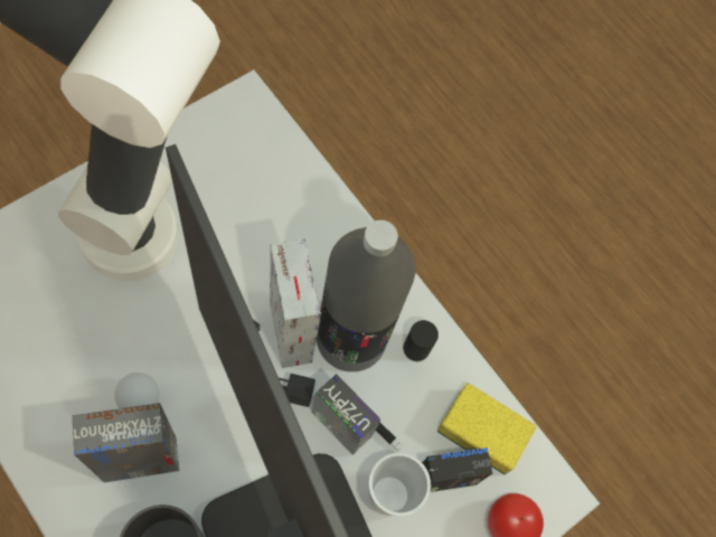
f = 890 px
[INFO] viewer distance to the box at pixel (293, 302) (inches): 36.3
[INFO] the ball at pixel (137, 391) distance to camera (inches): 39.6
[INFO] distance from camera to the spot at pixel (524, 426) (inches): 41.2
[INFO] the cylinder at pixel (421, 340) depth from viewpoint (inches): 41.3
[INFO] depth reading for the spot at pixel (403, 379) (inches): 43.0
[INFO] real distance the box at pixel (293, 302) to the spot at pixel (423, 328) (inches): 7.9
